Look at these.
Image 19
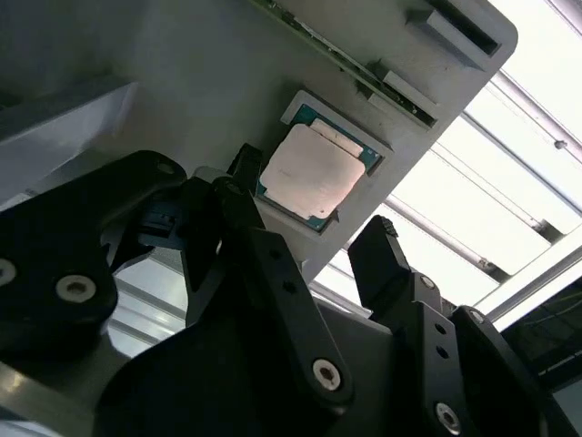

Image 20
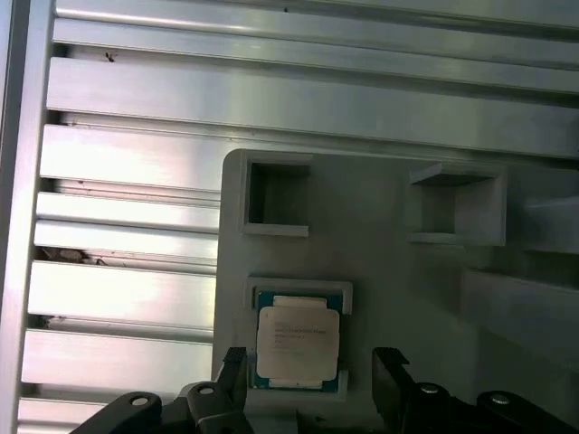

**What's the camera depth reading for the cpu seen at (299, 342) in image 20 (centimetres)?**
It's roughly 18.9 centimetres from the lens.

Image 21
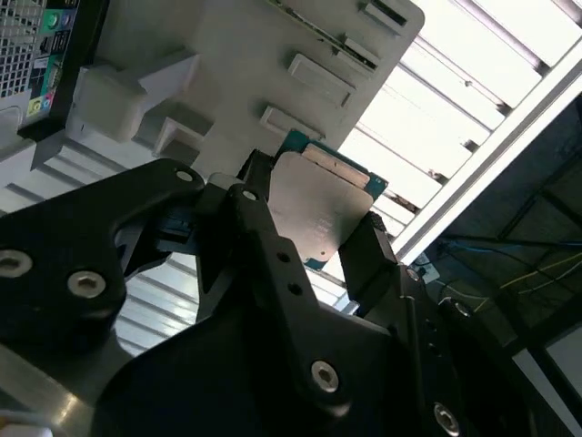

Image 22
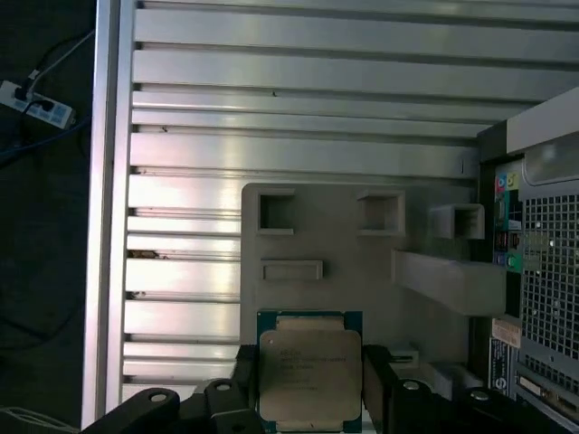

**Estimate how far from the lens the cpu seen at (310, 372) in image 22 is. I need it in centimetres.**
Approximately 14.8 centimetres.

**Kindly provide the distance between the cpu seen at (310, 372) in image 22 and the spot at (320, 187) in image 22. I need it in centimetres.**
roughly 21.2 centimetres

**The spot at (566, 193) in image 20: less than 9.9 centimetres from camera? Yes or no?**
no

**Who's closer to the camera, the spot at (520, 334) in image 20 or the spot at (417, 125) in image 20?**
I'd say the spot at (520, 334) in image 20.

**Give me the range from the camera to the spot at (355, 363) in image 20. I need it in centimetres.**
Close to 20.5 centimetres.

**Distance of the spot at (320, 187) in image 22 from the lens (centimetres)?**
Somewhere near 33.7 centimetres.

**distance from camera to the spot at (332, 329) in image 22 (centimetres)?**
It's 15.2 centimetres away.

